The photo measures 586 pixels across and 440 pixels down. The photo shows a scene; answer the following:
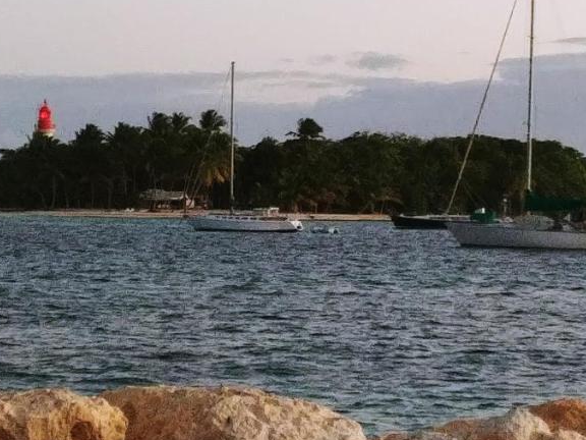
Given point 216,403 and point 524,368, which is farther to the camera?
point 524,368

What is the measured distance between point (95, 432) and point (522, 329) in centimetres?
2798

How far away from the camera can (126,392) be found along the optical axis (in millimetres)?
10196

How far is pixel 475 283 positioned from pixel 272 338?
2585 centimetres

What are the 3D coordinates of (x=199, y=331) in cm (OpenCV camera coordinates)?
(-217, 260, 3379)

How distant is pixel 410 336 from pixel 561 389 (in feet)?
30.2

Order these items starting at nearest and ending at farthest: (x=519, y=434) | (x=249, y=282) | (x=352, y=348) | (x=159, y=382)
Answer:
(x=519, y=434)
(x=159, y=382)
(x=352, y=348)
(x=249, y=282)

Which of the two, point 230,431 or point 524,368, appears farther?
point 524,368

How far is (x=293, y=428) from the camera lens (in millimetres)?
8436

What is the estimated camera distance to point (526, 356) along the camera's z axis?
96.5 ft

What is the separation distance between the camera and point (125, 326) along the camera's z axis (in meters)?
35.0

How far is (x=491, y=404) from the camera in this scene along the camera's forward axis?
21.9m

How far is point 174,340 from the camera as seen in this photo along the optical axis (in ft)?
104

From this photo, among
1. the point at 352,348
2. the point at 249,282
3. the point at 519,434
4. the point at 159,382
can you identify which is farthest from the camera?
the point at 249,282

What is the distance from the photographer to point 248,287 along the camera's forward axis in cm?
5110

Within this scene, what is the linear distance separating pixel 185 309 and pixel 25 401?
31.5 meters

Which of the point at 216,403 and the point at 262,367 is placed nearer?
the point at 216,403

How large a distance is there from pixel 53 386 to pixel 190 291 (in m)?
23.7

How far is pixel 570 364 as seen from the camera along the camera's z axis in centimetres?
2860

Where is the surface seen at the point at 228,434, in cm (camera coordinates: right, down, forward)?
(-37, 123, 831)

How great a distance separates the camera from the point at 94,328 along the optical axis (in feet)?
112

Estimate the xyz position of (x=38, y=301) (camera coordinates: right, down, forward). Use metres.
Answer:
(-7.39, 2.38, 41.83)

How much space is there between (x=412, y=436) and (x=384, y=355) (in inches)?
810
